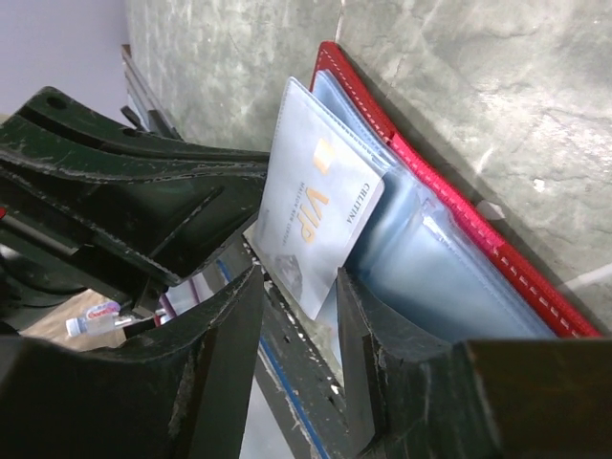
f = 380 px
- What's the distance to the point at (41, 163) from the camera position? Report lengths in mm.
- Roughly 144 mm from the viewpoint.
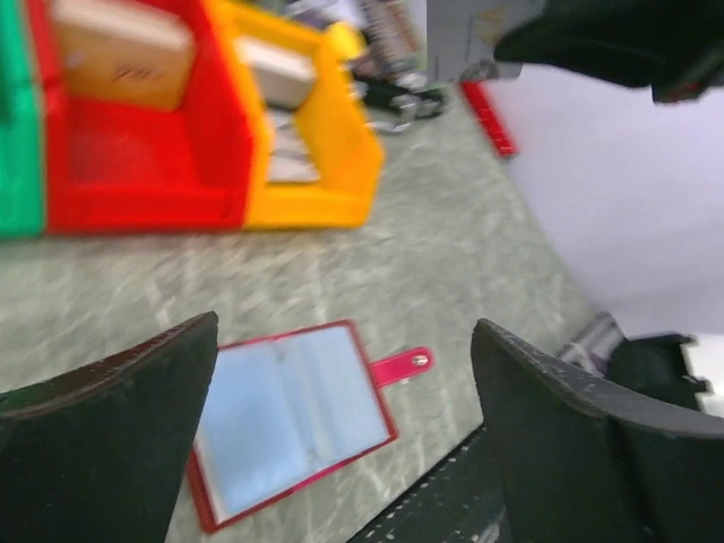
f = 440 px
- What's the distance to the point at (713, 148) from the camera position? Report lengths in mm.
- Roughly 564 mm from the viewpoint.
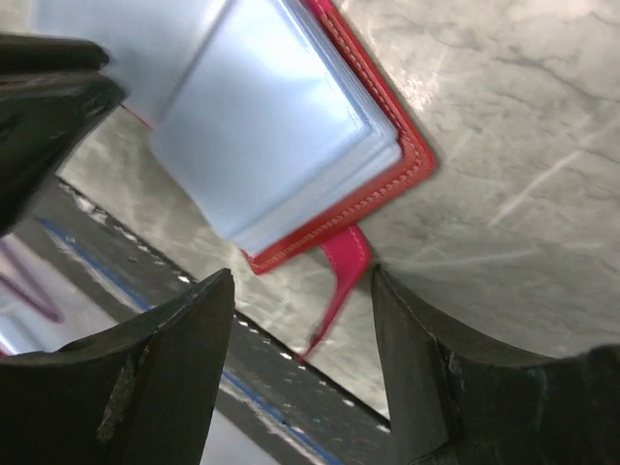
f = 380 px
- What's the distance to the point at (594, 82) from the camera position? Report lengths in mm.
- Roughly 89 mm from the viewpoint.
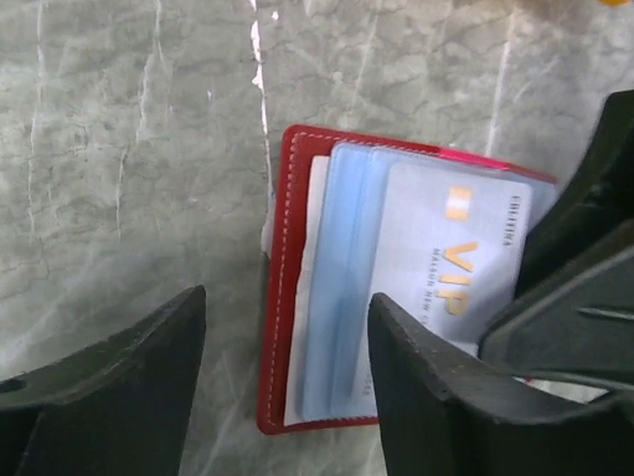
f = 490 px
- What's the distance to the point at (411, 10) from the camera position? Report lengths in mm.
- Roughly 205 mm from the viewpoint.
